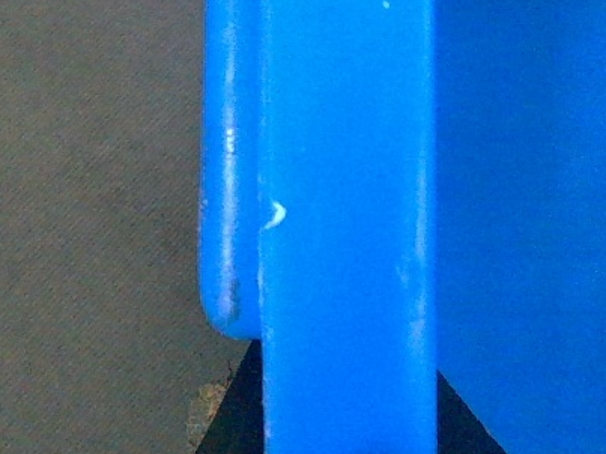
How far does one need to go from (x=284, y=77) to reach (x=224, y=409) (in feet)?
0.150

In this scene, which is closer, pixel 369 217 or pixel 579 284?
pixel 369 217

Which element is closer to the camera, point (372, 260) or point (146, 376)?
point (372, 260)

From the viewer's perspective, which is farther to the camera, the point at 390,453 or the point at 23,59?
the point at 23,59

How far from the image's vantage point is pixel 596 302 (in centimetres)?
23.3

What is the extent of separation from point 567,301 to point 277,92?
0.200m

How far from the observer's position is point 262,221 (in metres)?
0.064

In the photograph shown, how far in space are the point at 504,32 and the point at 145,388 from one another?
8.64 inches

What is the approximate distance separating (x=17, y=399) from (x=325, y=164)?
0.885 feet

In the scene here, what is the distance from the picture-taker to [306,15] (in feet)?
0.205

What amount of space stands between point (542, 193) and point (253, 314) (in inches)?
7.16

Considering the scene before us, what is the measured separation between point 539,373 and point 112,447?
7.39 inches

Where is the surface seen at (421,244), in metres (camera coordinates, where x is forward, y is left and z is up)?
(0.064, -0.012, -0.002)

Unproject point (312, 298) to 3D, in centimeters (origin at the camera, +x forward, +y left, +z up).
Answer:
(6.5, -0.1, -0.7)

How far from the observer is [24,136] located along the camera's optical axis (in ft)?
1.003

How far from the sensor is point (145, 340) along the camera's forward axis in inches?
11.45

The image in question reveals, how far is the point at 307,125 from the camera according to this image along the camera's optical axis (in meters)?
0.063

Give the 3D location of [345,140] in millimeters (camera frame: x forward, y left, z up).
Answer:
(63, -4, 9)

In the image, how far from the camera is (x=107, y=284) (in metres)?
0.295

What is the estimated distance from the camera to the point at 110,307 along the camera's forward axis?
293mm

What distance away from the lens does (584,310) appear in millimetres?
232
